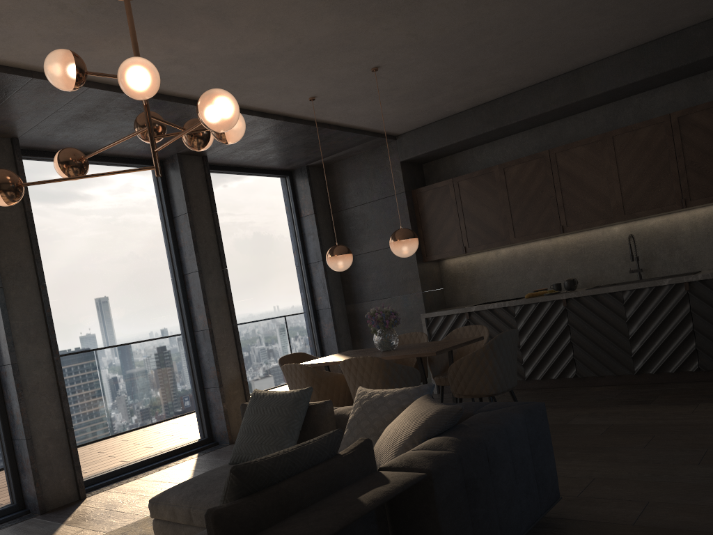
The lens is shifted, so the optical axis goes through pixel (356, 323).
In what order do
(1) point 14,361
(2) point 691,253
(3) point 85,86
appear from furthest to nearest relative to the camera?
(2) point 691,253 > (1) point 14,361 > (3) point 85,86

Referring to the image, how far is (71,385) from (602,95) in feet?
18.3

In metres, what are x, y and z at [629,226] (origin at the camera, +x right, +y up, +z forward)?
(2.75, 0.98, 6.21)

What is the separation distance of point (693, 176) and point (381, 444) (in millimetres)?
4304

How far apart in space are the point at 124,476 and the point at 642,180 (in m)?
5.52

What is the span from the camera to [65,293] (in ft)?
17.9

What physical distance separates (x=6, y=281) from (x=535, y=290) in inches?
198

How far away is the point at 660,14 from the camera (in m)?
4.88

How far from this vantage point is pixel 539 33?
4.82 m

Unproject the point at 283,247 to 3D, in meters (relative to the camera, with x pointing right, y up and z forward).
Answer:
(-0.90, 0.95, 7.64)

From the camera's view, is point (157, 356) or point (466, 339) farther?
point (157, 356)

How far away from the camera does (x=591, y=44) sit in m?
5.29

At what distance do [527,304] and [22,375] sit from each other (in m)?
4.71

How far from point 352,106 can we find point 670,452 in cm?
403

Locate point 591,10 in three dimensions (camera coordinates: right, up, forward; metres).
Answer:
(1.74, 2.32, 4.55)

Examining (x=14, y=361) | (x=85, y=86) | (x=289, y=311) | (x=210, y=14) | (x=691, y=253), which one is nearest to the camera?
(x=210, y=14)

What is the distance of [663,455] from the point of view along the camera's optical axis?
12.2 feet

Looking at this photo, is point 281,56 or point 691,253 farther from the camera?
point 691,253

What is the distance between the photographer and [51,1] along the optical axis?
10.6 ft

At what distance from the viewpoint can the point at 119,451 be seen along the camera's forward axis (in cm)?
569

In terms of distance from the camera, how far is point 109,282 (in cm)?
580

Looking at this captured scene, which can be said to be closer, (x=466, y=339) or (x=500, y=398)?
(x=466, y=339)

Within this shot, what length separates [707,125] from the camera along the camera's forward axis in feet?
17.7
